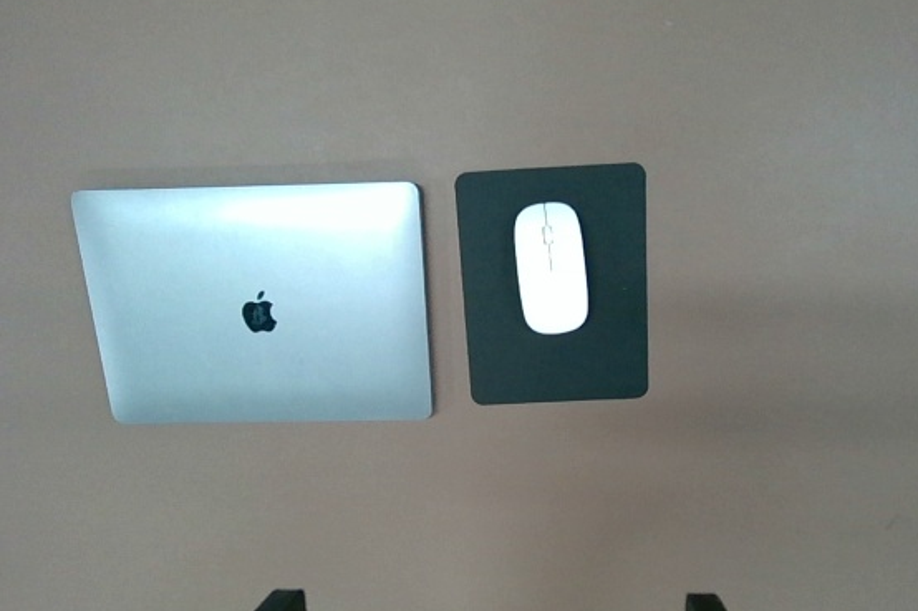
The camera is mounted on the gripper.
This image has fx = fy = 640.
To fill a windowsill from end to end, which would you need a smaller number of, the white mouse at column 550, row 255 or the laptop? the laptop
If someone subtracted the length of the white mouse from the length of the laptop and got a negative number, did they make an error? yes
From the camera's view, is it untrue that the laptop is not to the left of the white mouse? yes
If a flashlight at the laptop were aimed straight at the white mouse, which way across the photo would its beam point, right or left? right
